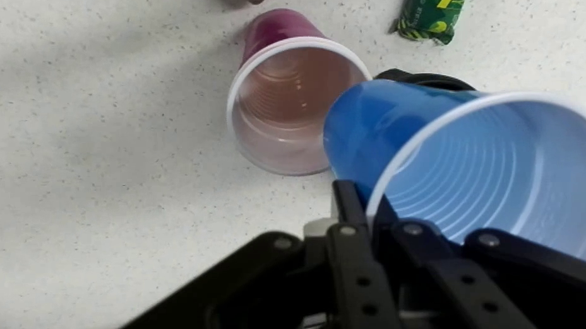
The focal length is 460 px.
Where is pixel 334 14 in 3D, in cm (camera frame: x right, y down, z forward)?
(3.4, -12.2, 37.9)

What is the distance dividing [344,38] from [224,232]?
0.792 feet

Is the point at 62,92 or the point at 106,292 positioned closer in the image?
the point at 62,92

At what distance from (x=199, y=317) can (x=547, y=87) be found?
1.449ft

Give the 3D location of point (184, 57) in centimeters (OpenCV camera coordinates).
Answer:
(-9.1, -9.0, 38.4)

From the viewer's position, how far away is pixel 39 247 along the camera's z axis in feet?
1.58

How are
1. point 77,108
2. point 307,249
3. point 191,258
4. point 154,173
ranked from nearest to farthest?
point 307,249 → point 77,108 → point 154,173 → point 191,258

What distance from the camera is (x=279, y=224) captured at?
0.50m

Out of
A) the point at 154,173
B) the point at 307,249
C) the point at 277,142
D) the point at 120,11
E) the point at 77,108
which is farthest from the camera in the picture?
the point at 154,173

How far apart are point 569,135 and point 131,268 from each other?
1.528ft

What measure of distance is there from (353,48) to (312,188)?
0.15 m

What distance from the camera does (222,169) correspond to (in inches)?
17.77

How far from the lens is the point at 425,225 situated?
0.13 metres

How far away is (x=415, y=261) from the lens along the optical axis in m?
0.11

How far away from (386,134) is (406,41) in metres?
0.27

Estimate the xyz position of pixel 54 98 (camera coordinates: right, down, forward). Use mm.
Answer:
(-205, -57, 390)

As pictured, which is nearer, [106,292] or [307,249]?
[307,249]

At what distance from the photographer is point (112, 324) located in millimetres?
565

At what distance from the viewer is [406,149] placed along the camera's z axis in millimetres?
144

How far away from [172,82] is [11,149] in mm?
164

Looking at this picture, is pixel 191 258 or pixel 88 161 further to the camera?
pixel 191 258

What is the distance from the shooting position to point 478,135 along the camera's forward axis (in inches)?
8.17

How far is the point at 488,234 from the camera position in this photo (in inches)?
5.01
